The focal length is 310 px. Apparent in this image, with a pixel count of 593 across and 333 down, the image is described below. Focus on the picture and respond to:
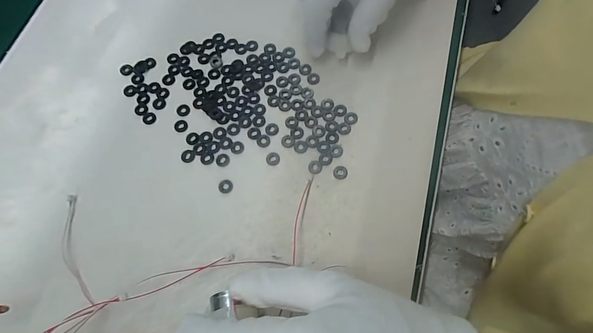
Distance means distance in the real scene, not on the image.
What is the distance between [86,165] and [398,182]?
9.73 inches

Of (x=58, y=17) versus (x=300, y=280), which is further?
(x=58, y=17)

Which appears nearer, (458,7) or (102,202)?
(102,202)

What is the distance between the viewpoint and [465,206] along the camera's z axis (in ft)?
0.973

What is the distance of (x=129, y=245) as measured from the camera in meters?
0.236

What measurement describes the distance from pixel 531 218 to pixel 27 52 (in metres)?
0.434

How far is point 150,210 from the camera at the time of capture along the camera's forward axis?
244 mm

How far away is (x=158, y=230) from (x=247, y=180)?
7.4 cm

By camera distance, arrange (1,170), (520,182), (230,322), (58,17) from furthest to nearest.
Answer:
(58,17) > (1,170) > (520,182) > (230,322)

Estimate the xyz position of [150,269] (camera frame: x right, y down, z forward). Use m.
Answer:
(-0.103, 0.073, 0.230)

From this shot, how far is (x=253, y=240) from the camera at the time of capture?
0.759ft

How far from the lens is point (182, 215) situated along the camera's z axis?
242mm

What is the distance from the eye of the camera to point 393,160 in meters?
0.237

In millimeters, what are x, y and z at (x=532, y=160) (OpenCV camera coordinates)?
(169, -5, 216)

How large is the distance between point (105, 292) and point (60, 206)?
0.079 m

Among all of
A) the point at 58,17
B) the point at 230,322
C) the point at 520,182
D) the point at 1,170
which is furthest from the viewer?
the point at 58,17

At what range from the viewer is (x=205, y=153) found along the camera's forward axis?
25.5cm

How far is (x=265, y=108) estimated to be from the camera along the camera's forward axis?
264mm

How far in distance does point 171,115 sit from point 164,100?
0.055 ft

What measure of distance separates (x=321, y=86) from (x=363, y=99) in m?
0.038

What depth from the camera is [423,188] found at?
0.228 metres

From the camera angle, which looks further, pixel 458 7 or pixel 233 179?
pixel 458 7

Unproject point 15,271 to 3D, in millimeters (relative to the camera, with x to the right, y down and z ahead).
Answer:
(-199, 75, 236)
